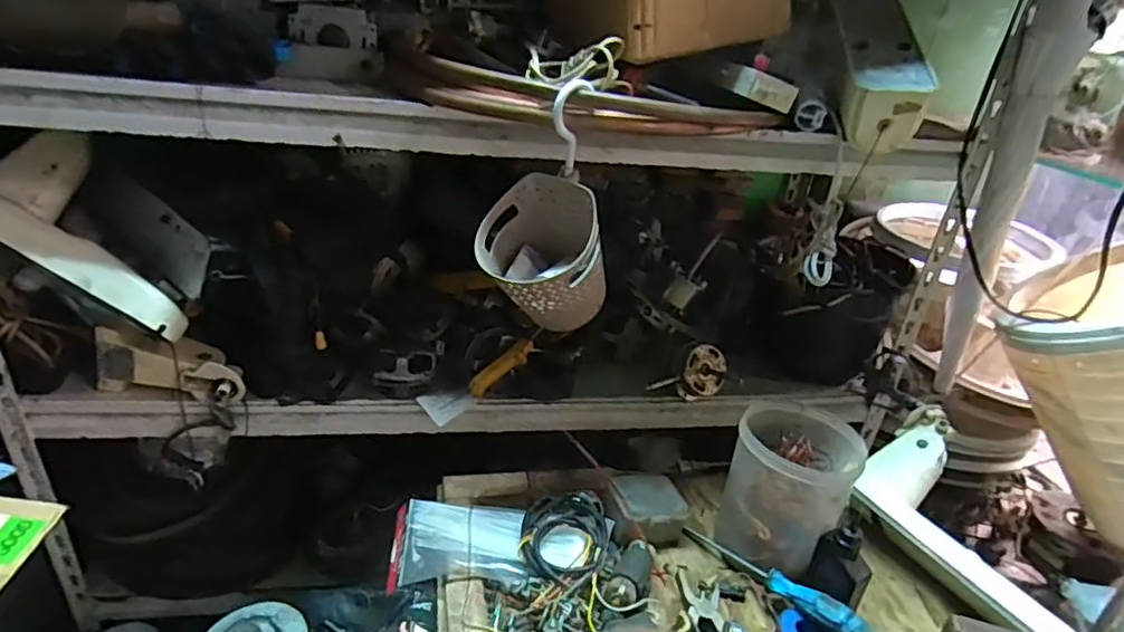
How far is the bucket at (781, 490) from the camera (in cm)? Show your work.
Opposite edges: (815, 408), (760, 566)
Actual span ≈ 20.4 cm
Apparent span = √((815 − 760)² + (566 − 408)²) = 167 px
Focal length ≈ 620 px
Depth = focal length × actual span / apparent span = 620 × 20.4 / 167 = 75.7 cm
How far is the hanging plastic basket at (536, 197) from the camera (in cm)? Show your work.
Opposite edges: (566, 83), (580, 328)
Actual span ≈ 25.0 cm
Apparent span = √((580 − 566)² + (328 − 83)²) = 245 px
Depth = focal length × actual span / apparent span = 620 × 25.0 / 245 = 63.3 cm
